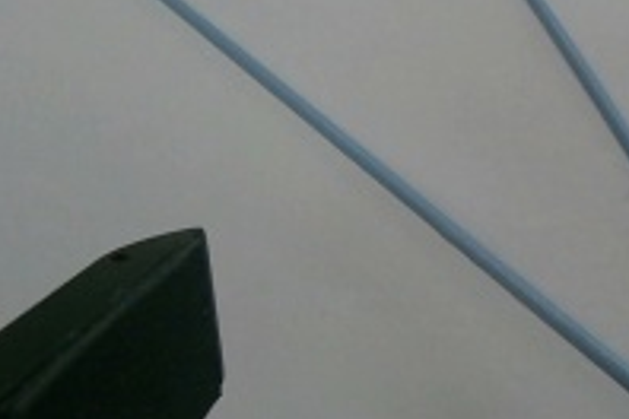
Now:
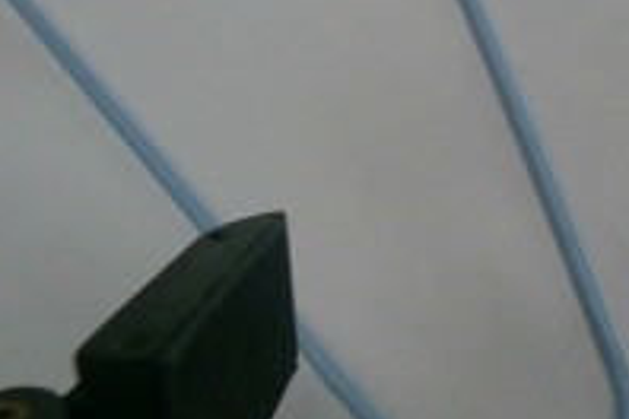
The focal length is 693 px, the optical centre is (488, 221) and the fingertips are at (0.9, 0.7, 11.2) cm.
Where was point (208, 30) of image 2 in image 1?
[327, 16]
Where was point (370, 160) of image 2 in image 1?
[460, 89]
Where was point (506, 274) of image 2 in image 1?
[573, 153]
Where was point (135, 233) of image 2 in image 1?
[284, 152]
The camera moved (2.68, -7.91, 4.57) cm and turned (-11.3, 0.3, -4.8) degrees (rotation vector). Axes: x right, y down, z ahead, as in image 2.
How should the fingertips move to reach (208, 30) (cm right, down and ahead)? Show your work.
Match in image 1: (327, 16)
Lens distortion: small
Corrected for the turn = (327, 16) rotated by (11.3, -0.3, 4.8) degrees = (334, -159)
Shift in y = -159 - 30 = -189 px
Pixels from centre = -159 - 221 = -380 px
Depth = (focal length * move down - pixels from centre * move ahead) / shift = (693 * (-7.91) - (-380) * 4.57) / (-189) = (-5481.63 - (-1736.6)) / (-189) = -3745.03 / (-189) = 19.8 cm
Right of the camera = (x - centre x) * depth / focal length = (208 - 488) * 19.8 / 693 = -8.0 cm
Down from the camera = (y - centre y) * depth / focal length = (30 - 221) * 19.8 / 693 = -5.5 cm
Offset = (right, down, depth) - fingertips = (-8.0, -5.5, 19.8) - (0.9, 0.7, 11.2) = (-8.9, -6.2, 8.6) cm
Between the fingers? no
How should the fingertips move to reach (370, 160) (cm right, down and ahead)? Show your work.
Match in image 1: (460, 89)
Lens distortion: small
Corrected for the turn = (460, 89) rotated by (11.3, -0.3, 4.8) degrees = (472, -62)
Shift in y = -62 - 160 = -222 px
Pixels from centre = -62 - 221 = -283 px
Depth = (focal length * move down - pixels from centre * move ahead) / shift = (693 * (-7.91) - (-283) * 4.57) / (-222) = (-5481.63 - (-1293.31)) / (-222) = -4188.32 / (-222) = 18.9 cm
Right of the camera = (x - centre x) * depth / focal length = (370 - 488) * 18.9 / 693 = -3.2 cm
Down from the camera = (y - centre y) * depth / focal length = (160 - 221) * 18.9 / 693 = -1.7 cm
Offset = (right, down, depth) - fingertips = (-3.2, -1.7, 18.9) - (0.9, 0.7, 11.2) = (-4.1, -2.4, 7.7) cm
Between the fingers? no
